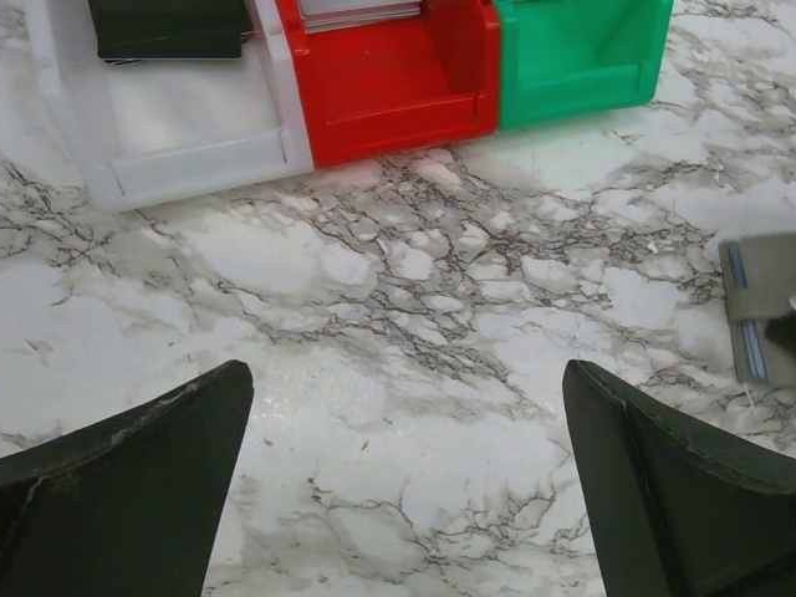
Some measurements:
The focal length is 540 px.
- Which side of the green bin at [582, 44] would you tap to send it away from the middle of the picture, right or left? Answer in JSON.
- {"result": "left"}
- Would pulling the white bin at [179, 129] to the right bring it closer to the centre of the photo? Answer in JSON.
- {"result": "yes"}
